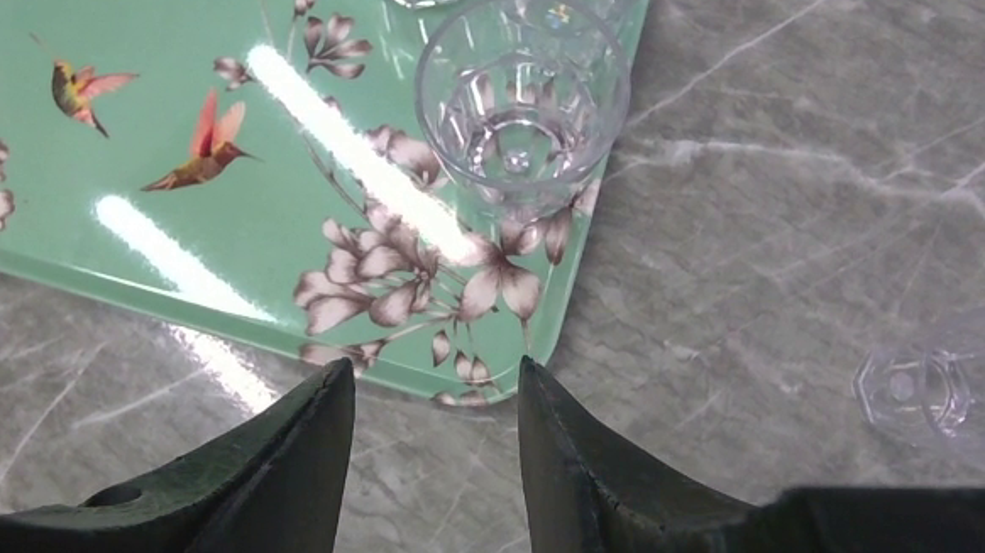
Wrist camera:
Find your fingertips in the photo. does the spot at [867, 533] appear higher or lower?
lower
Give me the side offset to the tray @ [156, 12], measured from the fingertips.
left: 16.9 cm
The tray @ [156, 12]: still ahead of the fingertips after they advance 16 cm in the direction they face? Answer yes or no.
yes
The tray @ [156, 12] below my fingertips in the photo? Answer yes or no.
no
